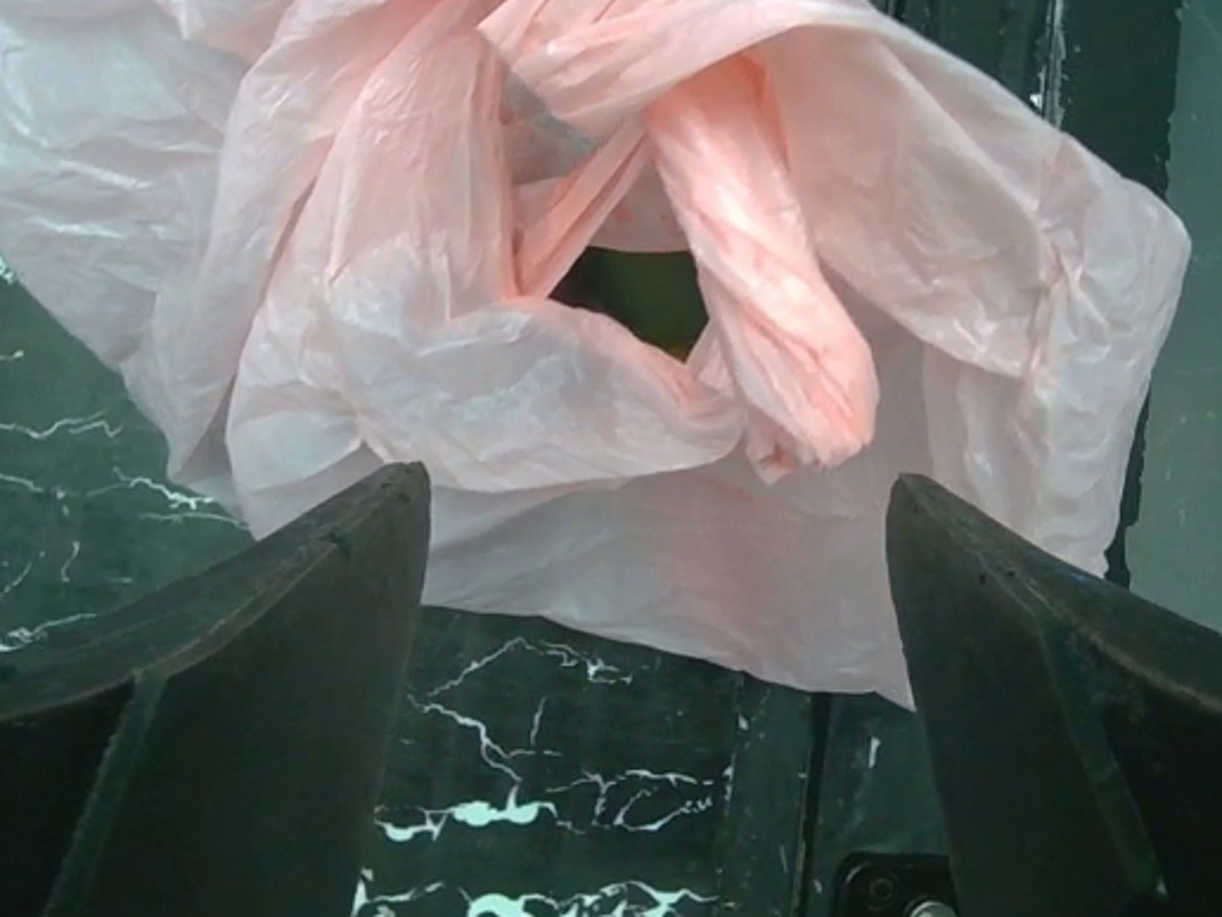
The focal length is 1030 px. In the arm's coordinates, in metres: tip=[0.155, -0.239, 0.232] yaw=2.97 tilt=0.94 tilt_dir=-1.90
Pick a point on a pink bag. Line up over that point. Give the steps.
Pink bag: at (349, 67)
Where the gripper would land: (599, 473)
Error right in the image ≈ -0.047 m
Error up in the image ≈ 0.074 m
Image right, in the arm's axes = (cos(yaw), sin(yaw)) = (cos(2.97), sin(2.97)) = (-0.985, 0.171)
Image up, in the arm's axes = (-sin(yaw), cos(yaw)) = (-0.171, -0.985)
Move = error right × image right + error up × image up = -0.047 × (-0.985, 0.171) + 0.074 × (-0.171, -0.985) = (0.034, -0.081) m
Goal = tip + move = (0.155, -0.239) + (0.034, -0.081) = (0.189, -0.320) m
Length of the move = √(0.034² + (-0.081)²) = 0.088 m
Lined up to begin with (within 0.02 m)? 0.088 ≥ 0.02, so no
